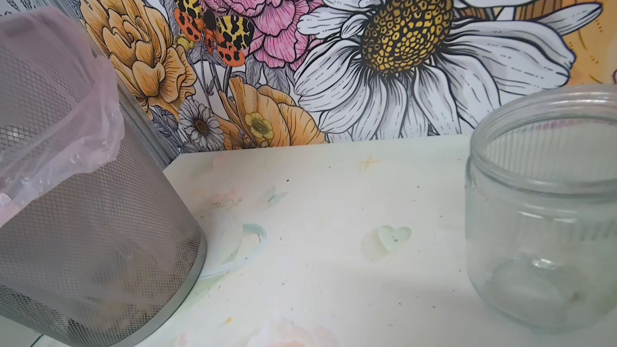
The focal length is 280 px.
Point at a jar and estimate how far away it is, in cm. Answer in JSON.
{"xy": [553, 230], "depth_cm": 12.7}
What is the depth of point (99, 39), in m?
0.590
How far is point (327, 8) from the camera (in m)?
0.349
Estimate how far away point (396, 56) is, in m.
0.349
